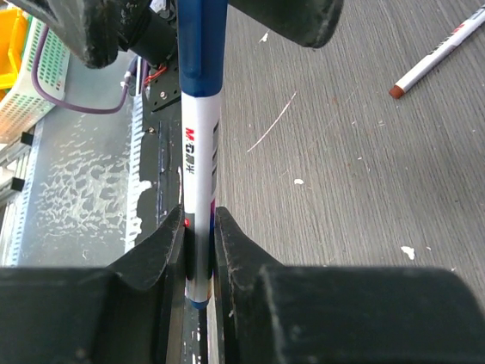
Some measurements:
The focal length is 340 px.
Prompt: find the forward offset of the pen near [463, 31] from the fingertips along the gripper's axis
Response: 161 mm

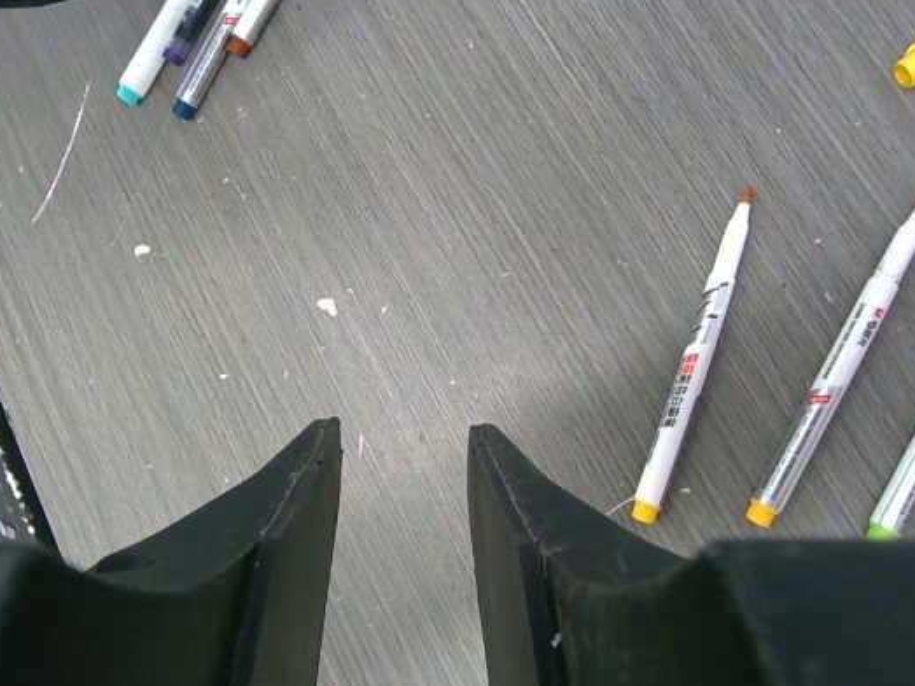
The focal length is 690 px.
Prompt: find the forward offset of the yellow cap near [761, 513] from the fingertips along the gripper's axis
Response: 36 mm

